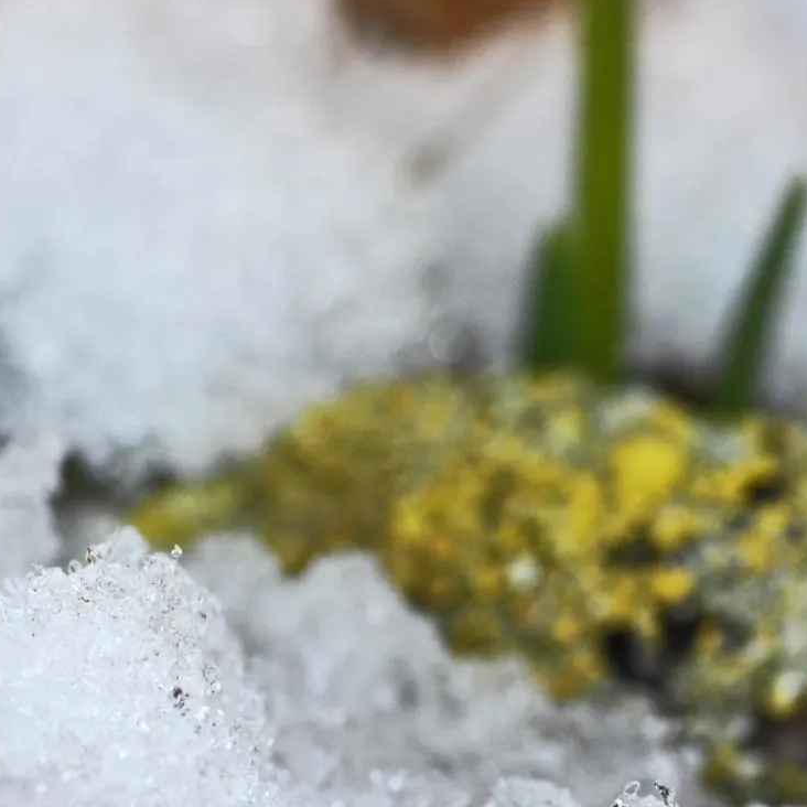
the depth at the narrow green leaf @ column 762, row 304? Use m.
Roughly 0.169 m.
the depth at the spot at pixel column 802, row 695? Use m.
Roughly 0.155 m.
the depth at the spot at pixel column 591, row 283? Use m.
Roughly 0.174 m.
